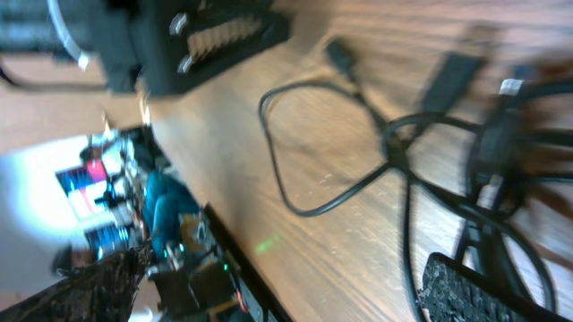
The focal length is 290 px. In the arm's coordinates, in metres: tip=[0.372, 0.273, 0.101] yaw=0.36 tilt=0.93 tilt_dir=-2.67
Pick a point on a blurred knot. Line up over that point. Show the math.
Blurred knot: pixel (491, 153)
Spot straight below the gripper: (448, 166)
Gap right in the image ≈ 0.017 m
Gap up in the image ≈ 0.016 m
Image right, in the arm's axes = (cos(yaw), sin(yaw)) = (cos(0.36), sin(0.36)) = (0.936, 0.352)
Image up, in the arm's axes = (-sin(yaw), cos(yaw)) = (-0.352, 0.936)
Move = gap right × image right + gap up × image up = 0.017 × (0.936, 0.352) + 0.016 × (-0.352, 0.936) = (0.010, 0.021) m
Target = tip + move = (0.372, 0.273) + (0.010, 0.021) = (0.382, 0.294) m
Length of the move = √(0.010² + 0.021²) = 0.023 m
Already lined up (within 0.02 m)? 0.023 ≥ 0.02, so no
